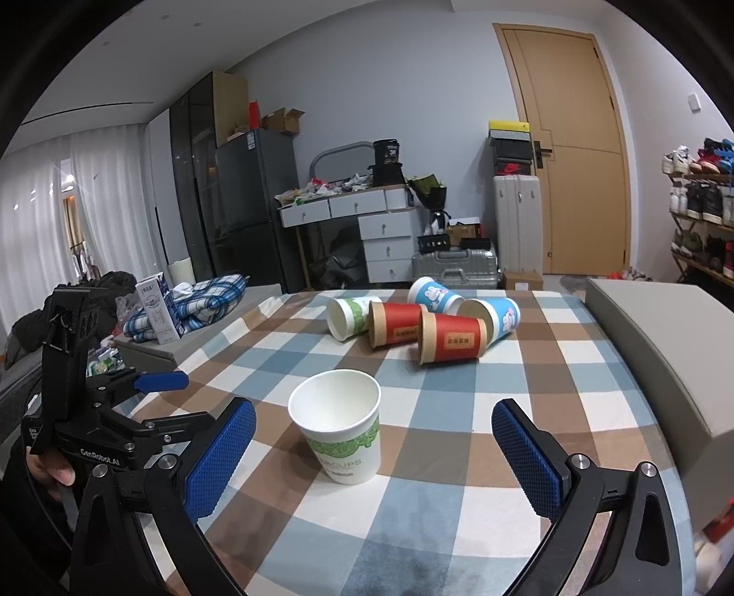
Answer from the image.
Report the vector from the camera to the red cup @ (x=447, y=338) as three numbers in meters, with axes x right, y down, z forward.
(0.085, 0.024, 0.327)

